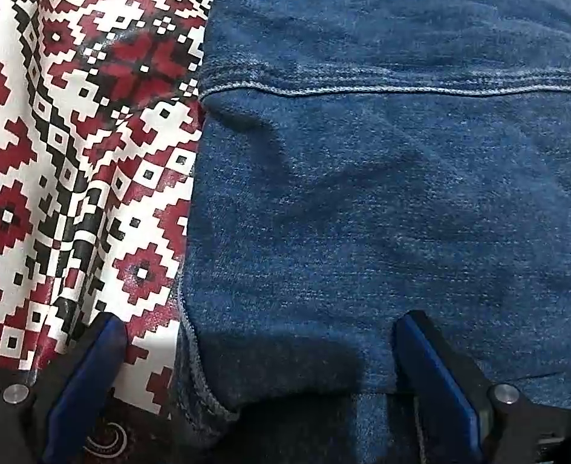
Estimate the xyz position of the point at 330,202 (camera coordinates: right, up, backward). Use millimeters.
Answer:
(14, 9, -115)

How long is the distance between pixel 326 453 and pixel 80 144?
13.8 cm

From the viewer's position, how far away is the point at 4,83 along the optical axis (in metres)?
0.087

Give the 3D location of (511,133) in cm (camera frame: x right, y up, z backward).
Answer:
(8.5, 3.5, -11.7)

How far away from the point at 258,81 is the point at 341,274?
0.075 m

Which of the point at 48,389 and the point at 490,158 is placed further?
the point at 490,158

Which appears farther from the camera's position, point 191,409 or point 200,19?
point 200,19

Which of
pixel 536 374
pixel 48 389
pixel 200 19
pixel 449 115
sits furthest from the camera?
pixel 200 19

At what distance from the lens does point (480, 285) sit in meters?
0.105

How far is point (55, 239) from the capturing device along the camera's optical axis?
0.111m

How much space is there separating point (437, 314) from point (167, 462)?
0.099 meters

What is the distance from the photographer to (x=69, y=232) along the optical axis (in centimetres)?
11.3

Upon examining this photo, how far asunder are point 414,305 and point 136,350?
0.300 ft

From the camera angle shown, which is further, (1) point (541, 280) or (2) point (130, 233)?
(2) point (130, 233)

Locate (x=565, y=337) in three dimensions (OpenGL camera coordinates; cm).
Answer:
(9.4, -3.6, -9.5)

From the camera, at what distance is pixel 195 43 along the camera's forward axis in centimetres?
14.8

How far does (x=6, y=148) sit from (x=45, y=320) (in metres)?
0.056

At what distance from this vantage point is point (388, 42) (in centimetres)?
13.1

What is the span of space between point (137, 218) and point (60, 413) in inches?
3.15

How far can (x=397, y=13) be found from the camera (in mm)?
137

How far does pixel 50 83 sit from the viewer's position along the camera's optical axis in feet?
0.383

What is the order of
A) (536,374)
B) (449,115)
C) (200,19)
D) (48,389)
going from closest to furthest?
(48,389), (536,374), (449,115), (200,19)

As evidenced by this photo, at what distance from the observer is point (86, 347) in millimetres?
87
